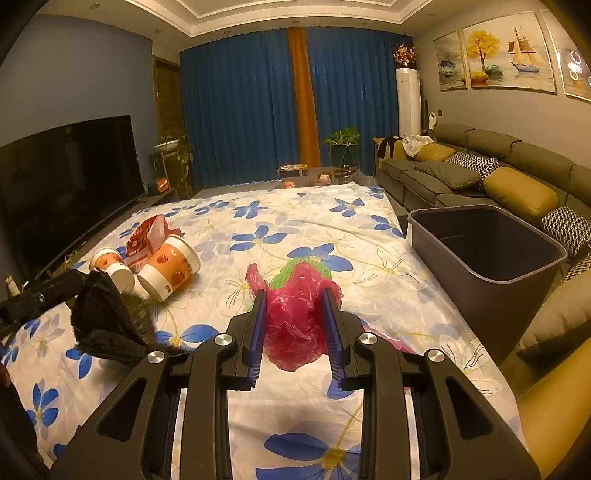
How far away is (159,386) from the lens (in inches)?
1.96

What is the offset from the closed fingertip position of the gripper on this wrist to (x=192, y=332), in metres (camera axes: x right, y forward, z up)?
(-0.118, 0.099, -0.068)

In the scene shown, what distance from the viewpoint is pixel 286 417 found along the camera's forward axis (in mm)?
144

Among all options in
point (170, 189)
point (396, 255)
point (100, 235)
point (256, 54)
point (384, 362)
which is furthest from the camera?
point (256, 54)

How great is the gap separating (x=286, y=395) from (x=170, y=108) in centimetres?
347.5

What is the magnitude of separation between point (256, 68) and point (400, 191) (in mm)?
2564

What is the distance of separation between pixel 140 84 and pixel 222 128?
146.0 cm

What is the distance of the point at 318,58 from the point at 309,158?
1551 mm

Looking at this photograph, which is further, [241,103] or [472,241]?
[241,103]

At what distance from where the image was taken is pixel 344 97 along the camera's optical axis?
272.2cm

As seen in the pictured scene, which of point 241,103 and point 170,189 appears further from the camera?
point 241,103

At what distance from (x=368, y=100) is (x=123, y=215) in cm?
332.2

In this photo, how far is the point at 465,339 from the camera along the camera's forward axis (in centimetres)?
17.3

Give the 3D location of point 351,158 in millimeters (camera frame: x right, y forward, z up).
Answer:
(360, 1329, 514)

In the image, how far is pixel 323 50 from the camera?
7.786 ft

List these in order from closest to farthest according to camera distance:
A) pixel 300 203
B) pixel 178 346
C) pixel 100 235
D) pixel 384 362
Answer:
pixel 384 362 < pixel 178 346 < pixel 300 203 < pixel 100 235

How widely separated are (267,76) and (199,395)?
137.59 inches

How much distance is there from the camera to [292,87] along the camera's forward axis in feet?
8.77

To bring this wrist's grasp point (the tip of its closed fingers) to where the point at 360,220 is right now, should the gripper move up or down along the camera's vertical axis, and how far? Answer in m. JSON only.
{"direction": "up", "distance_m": 0.079}

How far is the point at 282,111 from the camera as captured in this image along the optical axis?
9.353 feet

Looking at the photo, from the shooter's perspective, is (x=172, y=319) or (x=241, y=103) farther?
(x=241, y=103)

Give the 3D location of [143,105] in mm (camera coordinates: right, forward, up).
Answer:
(-1680, 1792, 1511)

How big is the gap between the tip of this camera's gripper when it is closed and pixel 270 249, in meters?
0.26

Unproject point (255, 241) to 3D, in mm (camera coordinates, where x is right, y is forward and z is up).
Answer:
(-70, 408, 0)

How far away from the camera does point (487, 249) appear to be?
343mm

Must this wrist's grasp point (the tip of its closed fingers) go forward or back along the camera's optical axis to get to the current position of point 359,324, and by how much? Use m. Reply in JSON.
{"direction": "back", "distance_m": 0.040}

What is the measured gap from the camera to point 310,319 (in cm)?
11.0
